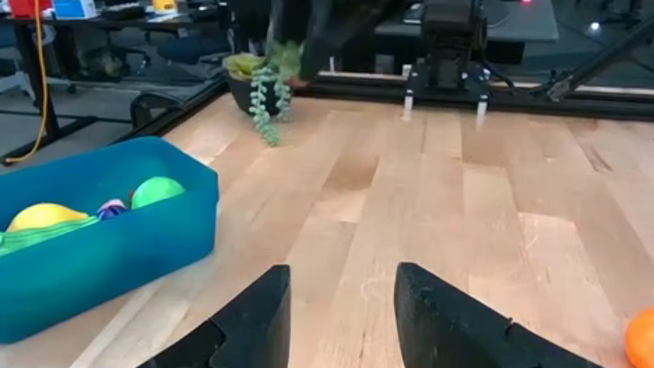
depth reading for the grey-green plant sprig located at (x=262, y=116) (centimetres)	60.2
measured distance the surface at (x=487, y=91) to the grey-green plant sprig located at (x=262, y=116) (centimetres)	33.0
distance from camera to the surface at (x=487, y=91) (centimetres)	68.0
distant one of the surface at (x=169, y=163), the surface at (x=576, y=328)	surface at (x=169, y=163)
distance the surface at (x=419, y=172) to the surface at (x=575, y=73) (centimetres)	31.4
